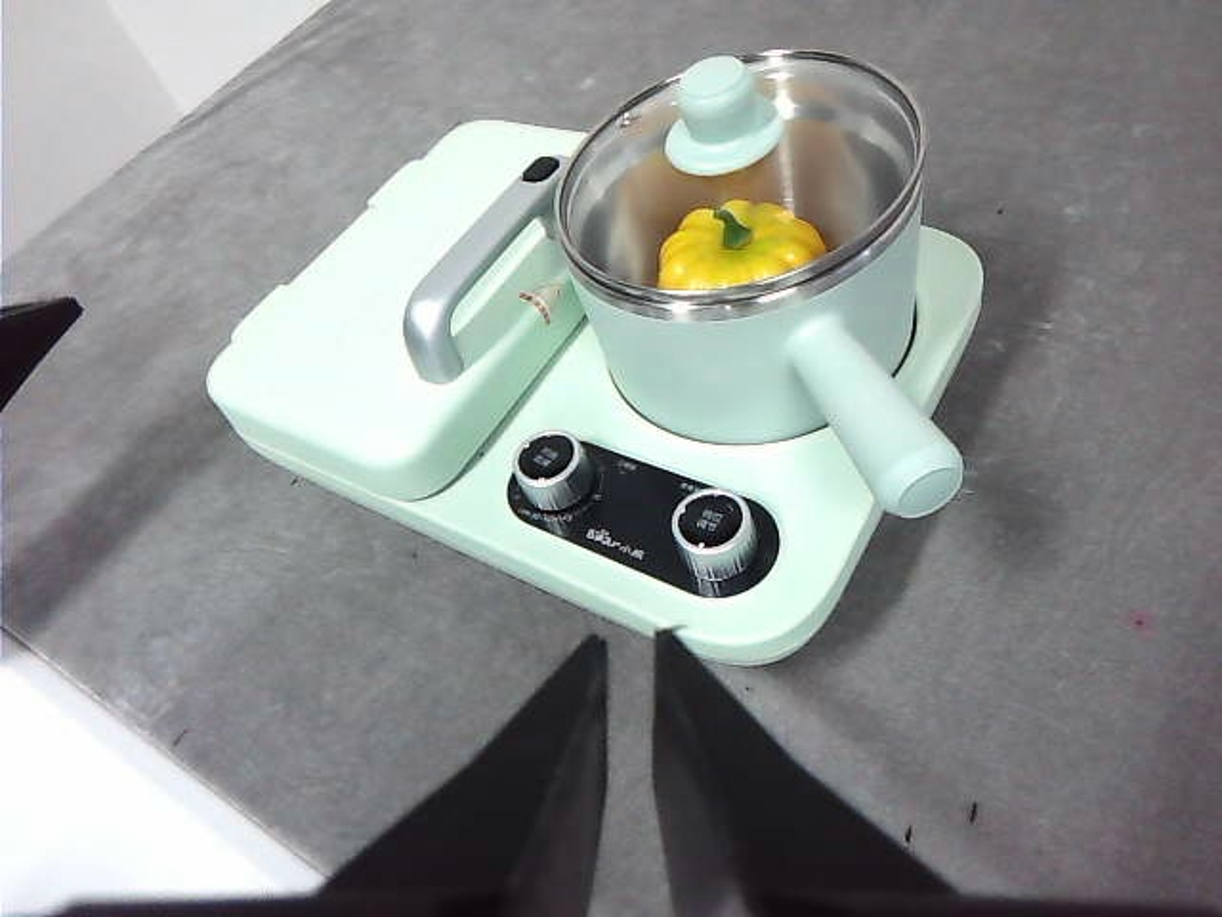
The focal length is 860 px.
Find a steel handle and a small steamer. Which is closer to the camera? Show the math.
Steel handle: pixel (457, 289), depth ≈ 40.2 cm
Small steamer: pixel (739, 354), depth ≈ 34.0 cm
Compare the depths: 34.0 < 40.2
Answer: small steamer
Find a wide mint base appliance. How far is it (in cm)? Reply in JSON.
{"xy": [631, 554], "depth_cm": 36.8}
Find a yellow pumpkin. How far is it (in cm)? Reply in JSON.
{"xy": [743, 249], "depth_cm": 39.2}
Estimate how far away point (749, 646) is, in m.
0.335
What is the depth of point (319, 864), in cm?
37.6
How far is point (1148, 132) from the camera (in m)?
0.529
